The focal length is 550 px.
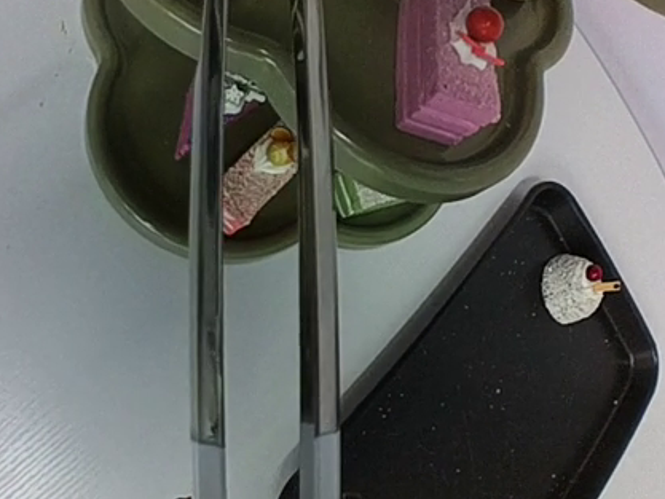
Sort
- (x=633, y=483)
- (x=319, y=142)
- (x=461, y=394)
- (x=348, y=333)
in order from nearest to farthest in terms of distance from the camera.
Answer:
(x=319, y=142) → (x=348, y=333) → (x=461, y=394) → (x=633, y=483)

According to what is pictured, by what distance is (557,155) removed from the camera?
1.505 ft

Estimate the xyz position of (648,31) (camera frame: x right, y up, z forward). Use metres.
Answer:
(0.334, 0.223, 0.479)

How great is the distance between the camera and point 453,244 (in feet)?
1.283

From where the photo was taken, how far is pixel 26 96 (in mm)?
274

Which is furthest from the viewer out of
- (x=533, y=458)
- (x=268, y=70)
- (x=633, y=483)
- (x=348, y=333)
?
(x=633, y=483)

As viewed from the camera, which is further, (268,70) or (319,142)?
(268,70)

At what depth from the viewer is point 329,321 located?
0.082m

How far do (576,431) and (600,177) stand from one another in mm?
234

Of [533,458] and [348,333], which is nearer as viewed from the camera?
[348,333]

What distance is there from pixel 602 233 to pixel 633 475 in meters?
0.244

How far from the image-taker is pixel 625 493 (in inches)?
17.98

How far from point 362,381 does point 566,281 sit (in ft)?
0.616

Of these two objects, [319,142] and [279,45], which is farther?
[279,45]

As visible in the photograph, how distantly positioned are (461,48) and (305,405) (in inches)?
6.17

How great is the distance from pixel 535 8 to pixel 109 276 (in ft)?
0.899

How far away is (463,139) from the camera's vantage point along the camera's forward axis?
0.216m

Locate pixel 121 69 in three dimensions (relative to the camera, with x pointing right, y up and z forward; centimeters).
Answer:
(-12.2, 10.7, 29.4)

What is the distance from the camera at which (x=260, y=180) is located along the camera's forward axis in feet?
0.956

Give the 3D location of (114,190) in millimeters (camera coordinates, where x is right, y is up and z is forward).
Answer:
(-118, 32, 281)

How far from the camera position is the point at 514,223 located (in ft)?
1.283

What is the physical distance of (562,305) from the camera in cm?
41.3

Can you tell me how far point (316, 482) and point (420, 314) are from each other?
11.89 inches
